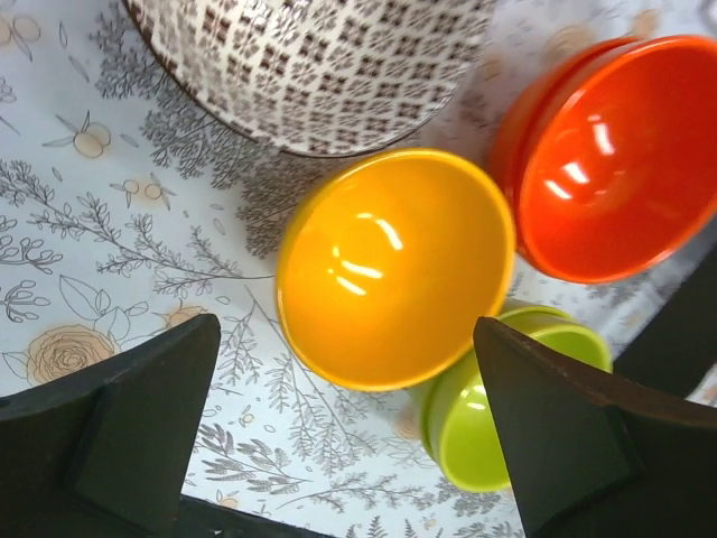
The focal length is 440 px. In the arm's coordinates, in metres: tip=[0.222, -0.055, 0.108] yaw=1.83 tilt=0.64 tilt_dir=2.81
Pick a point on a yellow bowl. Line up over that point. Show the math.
Yellow bowl: pixel (397, 251)
Where the gripper would land: (304, 278)
Offset right in the picture: about 0.054 m
Offset up in the picture: about 0.001 m
Picture right, in the arm's axes = (cos(yaw), sin(yaw)) = (cos(1.83), sin(1.83)) = (-0.256, 0.967)
Picture up, in the arm's axes = (-sin(yaw), cos(yaw)) = (-0.967, -0.256)
Move = offset right * picture right + offset up * picture up = 0.054 * (-0.256, 0.967) + 0.001 * (-0.967, -0.256) = (-0.015, 0.052) m
New position = tip + move = (0.222, -0.055) + (-0.015, 0.052) = (0.207, -0.003) m
Distance to move = sqrt((-0.015)^2 + 0.052^2) = 0.054 m
Lined up to begin with (within 0.02 m)? 0.054 >= 0.02, so no
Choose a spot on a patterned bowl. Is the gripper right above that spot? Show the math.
Patterned bowl: pixel (317, 77)
Where the gripper would land: (304, 278)
Offset right in the picture: about 0.010 m
Offset up in the picture: about 0.081 m
Picture right, in the arm's axes = (cos(yaw), sin(yaw)) = (cos(1.83), sin(1.83)) = (-0.256, 0.967)
Picture up, in the arm's axes = (-sin(yaw), cos(yaw)) = (-0.967, -0.256)
Move = offset right * picture right + offset up * picture up = 0.010 * (-0.256, 0.967) + 0.081 * (-0.967, -0.256) = (-0.081, -0.011) m
New position = tip + move = (0.222, -0.055) + (-0.081, -0.011) = (0.141, -0.066) m
Distance to move = sqrt((-0.081)^2 + (-0.011)^2) = 0.082 m
Lined up (within 0.02 m)? 0.082 >= 0.02, so no
